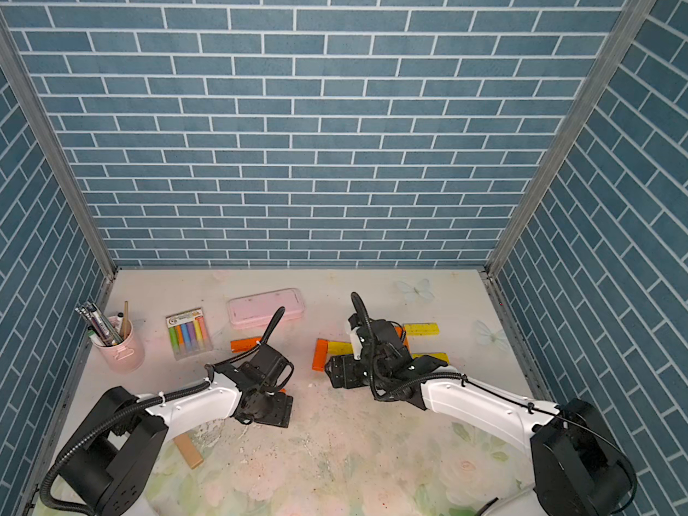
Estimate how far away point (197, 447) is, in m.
0.886
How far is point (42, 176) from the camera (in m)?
0.947
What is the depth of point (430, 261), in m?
1.268
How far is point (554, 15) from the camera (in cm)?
77.1
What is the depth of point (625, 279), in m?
0.786
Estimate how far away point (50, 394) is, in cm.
96.3
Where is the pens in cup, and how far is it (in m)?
(100, 329), 0.932 m
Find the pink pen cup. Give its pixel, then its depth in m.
(127, 357), 0.942 m
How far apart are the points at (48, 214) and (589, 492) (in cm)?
111.8
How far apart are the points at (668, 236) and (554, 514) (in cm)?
55.4
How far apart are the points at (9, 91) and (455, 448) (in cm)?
121.7
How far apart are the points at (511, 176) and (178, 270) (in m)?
0.974
